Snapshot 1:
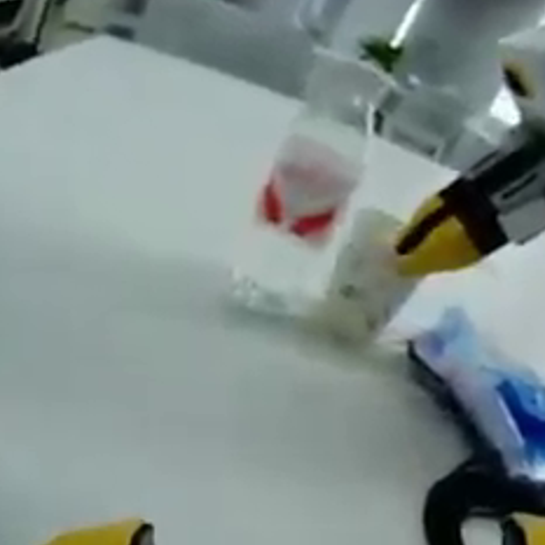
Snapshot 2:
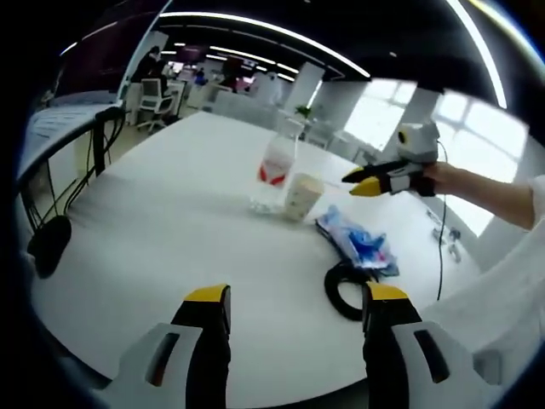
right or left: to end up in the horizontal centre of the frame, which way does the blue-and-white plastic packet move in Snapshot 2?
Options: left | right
left
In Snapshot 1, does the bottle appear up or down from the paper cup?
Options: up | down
up
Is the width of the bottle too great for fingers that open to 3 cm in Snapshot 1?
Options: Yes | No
Yes
